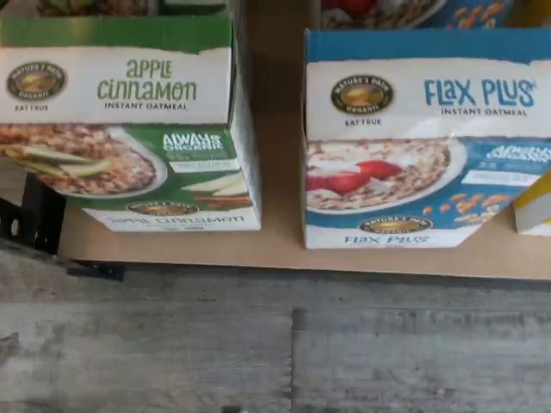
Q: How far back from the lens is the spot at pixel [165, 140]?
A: 0.255 metres
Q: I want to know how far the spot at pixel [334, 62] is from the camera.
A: 0.255 metres
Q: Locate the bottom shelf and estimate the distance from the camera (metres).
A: [280, 231], 0.441 metres
